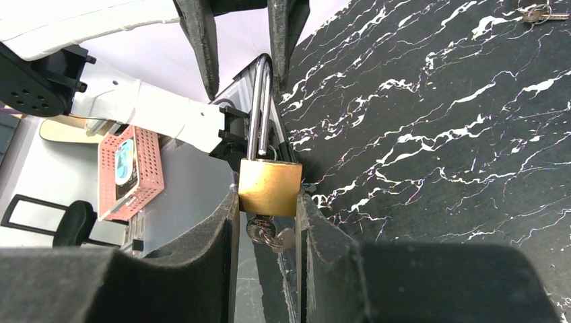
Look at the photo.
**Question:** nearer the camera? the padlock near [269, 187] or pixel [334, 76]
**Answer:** The padlock near [269, 187].

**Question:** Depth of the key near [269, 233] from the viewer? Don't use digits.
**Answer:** Six inches.

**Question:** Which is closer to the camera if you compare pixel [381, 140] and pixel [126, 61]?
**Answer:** Pixel [381, 140].

